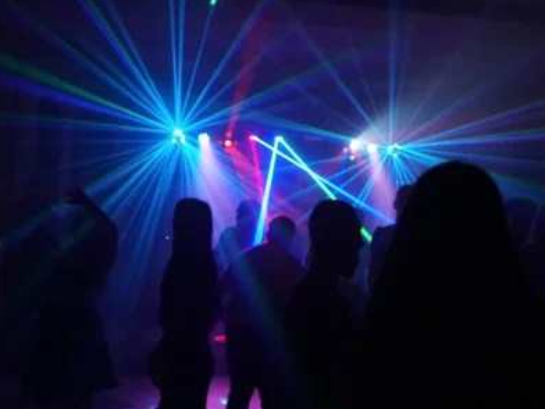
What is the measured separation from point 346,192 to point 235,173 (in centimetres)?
291

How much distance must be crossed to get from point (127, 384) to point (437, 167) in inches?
225

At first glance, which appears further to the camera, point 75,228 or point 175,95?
point 175,95

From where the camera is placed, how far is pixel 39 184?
8.36 metres

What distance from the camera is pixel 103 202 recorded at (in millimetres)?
11009

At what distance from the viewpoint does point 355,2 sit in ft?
19.3

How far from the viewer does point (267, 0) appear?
19.6ft

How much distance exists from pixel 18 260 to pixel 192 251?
4764mm

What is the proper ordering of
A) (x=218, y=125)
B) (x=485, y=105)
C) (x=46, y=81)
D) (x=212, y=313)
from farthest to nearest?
1. (x=218, y=125)
2. (x=485, y=105)
3. (x=46, y=81)
4. (x=212, y=313)

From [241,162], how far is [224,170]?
1.54 ft

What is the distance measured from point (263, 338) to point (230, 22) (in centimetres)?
490

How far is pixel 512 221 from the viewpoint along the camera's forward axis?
3551 mm

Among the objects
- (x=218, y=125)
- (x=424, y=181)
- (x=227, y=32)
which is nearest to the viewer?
(x=424, y=181)

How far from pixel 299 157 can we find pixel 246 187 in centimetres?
145

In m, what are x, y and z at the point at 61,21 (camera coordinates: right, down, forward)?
(-2.57, -2.22, 6.63)

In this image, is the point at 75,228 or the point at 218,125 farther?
the point at 218,125

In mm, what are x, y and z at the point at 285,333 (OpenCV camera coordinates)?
(47, 464, 2029)

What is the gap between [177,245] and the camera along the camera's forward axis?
2.84m

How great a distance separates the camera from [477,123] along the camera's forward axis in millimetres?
11846

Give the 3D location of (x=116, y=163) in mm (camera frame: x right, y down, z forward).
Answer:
(-3196, -838, 11244)

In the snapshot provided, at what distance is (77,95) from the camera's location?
977cm

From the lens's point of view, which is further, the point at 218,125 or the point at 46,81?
the point at 218,125

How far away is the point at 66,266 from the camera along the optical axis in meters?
3.14
